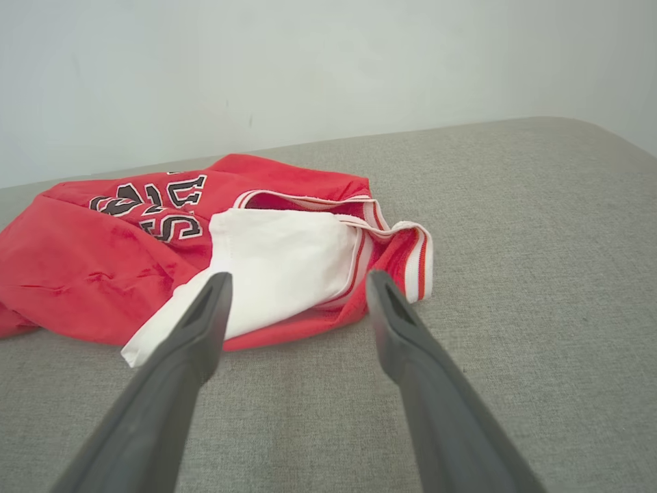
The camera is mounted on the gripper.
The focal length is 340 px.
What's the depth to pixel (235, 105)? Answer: roughly 23.0 in
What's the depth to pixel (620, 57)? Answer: roughly 21.7 in
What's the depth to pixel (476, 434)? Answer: roughly 2.4 in
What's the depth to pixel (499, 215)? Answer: roughly 11.0 in
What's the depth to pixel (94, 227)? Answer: roughly 10.9 in
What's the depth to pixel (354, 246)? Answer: roughly 8.3 in
